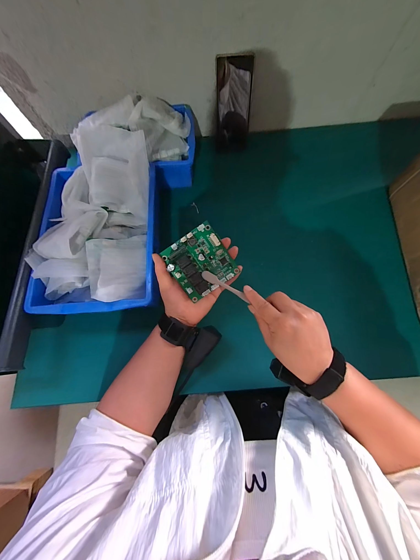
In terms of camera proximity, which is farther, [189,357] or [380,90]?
[380,90]

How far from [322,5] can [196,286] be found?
54.0cm

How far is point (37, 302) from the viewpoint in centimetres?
33.3

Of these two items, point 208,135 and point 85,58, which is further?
point 208,135

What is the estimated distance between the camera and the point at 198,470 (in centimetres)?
20.9

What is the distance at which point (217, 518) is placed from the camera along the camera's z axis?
0.181 meters

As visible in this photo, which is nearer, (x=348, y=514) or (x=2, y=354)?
(x=348, y=514)

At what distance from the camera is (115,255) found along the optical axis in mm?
322

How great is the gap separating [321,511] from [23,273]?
0.477 m

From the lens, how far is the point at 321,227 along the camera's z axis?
43.8 cm

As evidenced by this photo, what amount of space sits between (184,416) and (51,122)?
0.747 meters

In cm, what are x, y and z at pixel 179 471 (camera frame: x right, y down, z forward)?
(-3.2, 19.8, 21.1)

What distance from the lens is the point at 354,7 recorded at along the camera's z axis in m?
0.360

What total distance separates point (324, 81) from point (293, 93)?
6.3cm

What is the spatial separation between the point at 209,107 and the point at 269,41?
0.500 ft

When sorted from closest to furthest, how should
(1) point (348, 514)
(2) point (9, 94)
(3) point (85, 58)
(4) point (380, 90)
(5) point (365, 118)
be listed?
1. (1) point (348, 514)
2. (3) point (85, 58)
3. (2) point (9, 94)
4. (4) point (380, 90)
5. (5) point (365, 118)

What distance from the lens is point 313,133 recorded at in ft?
1.715

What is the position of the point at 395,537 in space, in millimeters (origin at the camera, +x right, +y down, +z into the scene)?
(140, 193, 153)

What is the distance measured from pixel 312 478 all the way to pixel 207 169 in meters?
0.564

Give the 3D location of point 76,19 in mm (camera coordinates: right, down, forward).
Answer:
(-220, -430, 337)

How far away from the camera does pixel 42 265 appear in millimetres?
323

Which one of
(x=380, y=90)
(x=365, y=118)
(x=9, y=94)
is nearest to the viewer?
(x=9, y=94)

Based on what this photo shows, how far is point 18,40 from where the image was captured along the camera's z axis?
1.151 feet
